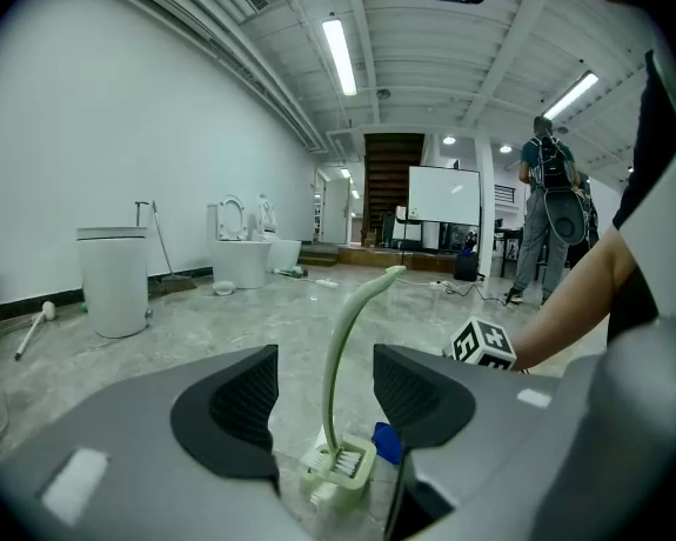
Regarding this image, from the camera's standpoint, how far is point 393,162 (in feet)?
11.903

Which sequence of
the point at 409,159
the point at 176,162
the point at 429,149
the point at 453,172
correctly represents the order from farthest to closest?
the point at 409,159, the point at 429,149, the point at 453,172, the point at 176,162

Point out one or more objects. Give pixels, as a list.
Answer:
- standing person (548,202)
- white bin (113,279)

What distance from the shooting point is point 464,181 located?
2263 millimetres

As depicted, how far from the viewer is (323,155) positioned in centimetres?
409.2

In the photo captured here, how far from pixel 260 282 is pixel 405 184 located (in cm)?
415.5

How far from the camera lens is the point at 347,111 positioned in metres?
2.541

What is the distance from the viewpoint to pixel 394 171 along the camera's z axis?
381.5 cm

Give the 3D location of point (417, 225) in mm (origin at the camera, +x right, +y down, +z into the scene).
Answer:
(1742, -971, 3645)

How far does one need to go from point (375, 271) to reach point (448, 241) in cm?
333.6

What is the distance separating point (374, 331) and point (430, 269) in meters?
2.466

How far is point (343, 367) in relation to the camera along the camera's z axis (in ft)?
1.912

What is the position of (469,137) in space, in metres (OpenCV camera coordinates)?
(2.457, -2.403, 2.386)

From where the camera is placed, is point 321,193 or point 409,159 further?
point 321,193

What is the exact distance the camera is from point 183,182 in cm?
121.4

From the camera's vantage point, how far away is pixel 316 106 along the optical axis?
2.405 metres

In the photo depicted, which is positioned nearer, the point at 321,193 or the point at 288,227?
the point at 288,227

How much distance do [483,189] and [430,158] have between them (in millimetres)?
1185
